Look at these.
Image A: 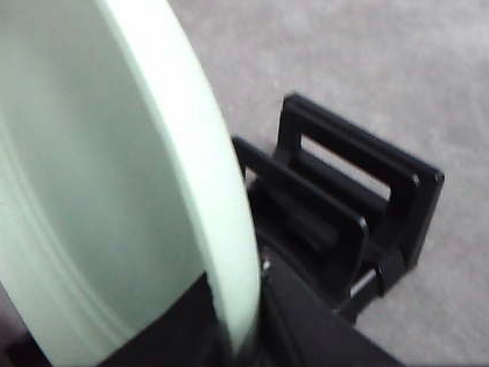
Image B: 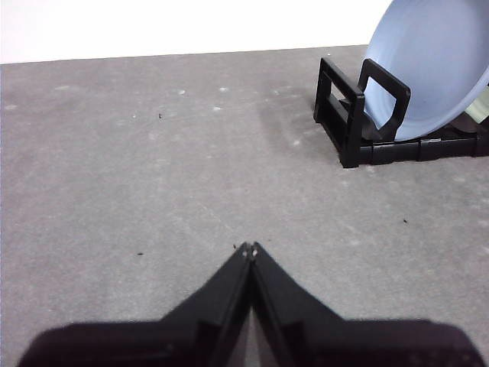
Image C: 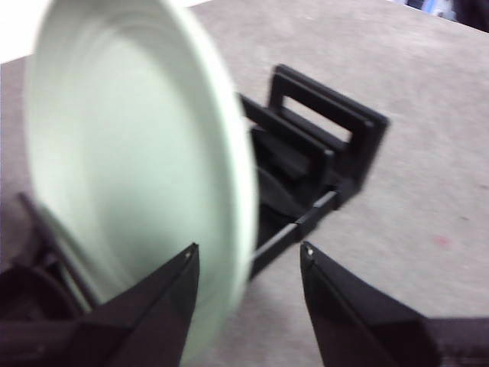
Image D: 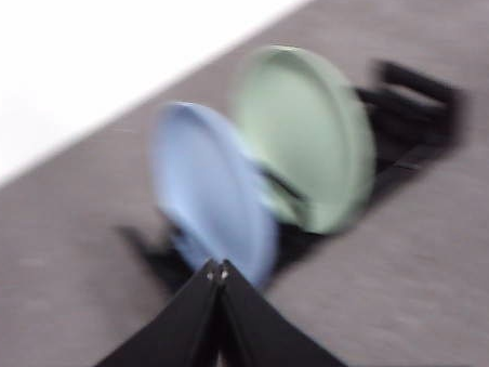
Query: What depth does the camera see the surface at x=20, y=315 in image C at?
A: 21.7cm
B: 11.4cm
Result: A: 21.7cm
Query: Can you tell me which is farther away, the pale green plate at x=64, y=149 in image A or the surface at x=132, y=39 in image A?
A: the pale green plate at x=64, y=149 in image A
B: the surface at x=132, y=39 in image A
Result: A: the pale green plate at x=64, y=149 in image A
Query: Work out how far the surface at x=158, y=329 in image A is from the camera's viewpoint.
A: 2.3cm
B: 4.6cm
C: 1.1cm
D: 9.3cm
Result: D: 9.3cm
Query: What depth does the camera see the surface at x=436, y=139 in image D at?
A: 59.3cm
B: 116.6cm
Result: A: 59.3cm
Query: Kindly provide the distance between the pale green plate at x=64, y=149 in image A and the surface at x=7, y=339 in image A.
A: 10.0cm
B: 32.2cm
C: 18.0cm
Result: C: 18.0cm
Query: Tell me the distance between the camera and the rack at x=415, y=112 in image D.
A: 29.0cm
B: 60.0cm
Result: B: 60.0cm
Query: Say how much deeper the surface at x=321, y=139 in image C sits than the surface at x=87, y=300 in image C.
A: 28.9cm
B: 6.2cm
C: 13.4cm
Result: C: 13.4cm
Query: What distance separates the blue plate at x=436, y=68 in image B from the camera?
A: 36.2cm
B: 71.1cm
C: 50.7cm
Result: A: 36.2cm
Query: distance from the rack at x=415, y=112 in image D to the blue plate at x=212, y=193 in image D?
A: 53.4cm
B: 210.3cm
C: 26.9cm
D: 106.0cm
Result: C: 26.9cm
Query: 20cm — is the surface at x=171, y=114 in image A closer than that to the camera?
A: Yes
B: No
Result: A: Yes
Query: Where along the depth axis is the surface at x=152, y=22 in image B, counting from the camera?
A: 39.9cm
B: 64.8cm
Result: B: 64.8cm
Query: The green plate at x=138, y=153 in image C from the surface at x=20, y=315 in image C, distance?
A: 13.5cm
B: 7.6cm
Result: A: 13.5cm
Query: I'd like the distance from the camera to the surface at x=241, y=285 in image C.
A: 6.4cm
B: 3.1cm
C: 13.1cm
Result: C: 13.1cm
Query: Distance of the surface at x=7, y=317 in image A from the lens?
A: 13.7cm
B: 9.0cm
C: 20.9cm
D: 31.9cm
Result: D: 31.9cm
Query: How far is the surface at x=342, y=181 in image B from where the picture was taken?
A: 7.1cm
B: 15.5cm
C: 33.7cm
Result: C: 33.7cm
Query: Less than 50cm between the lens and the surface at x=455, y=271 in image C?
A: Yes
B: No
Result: A: Yes
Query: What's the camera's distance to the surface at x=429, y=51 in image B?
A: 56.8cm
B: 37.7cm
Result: B: 37.7cm
